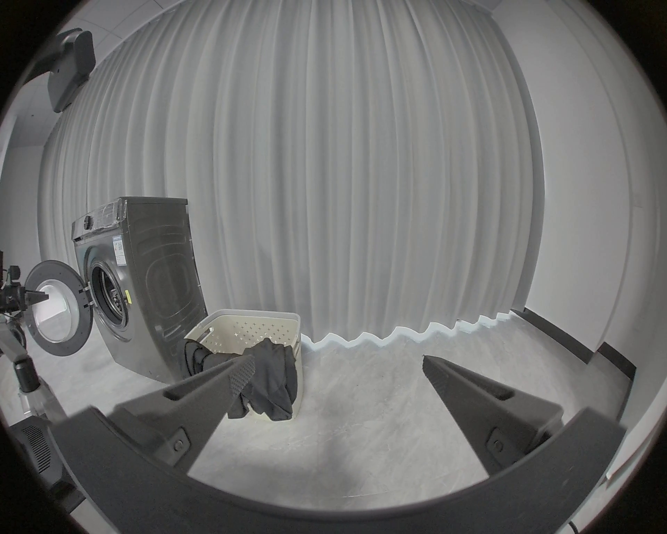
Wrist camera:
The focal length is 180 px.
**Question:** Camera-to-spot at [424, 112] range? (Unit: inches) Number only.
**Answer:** 25.6

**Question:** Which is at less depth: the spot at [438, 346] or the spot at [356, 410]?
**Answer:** spot at [356, 410]

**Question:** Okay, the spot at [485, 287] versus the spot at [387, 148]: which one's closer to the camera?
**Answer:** spot at [387, 148]

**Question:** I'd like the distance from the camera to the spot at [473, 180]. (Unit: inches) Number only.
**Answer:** 29.4

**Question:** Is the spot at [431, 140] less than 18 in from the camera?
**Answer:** no

